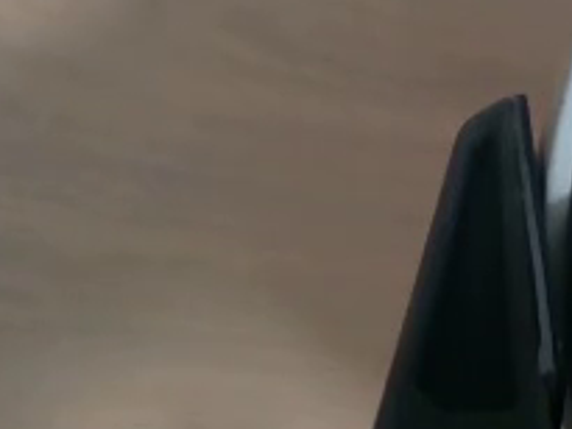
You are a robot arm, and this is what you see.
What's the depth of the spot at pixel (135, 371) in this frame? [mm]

It's about 157 mm away.

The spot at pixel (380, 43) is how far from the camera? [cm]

I'd say 19.6 cm.

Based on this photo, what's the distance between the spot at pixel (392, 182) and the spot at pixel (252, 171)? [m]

Straight line: 0.028 m.

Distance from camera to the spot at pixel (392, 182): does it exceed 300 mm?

No.

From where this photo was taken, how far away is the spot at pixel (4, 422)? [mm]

It's 150 mm away.

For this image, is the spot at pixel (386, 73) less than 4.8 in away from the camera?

No.

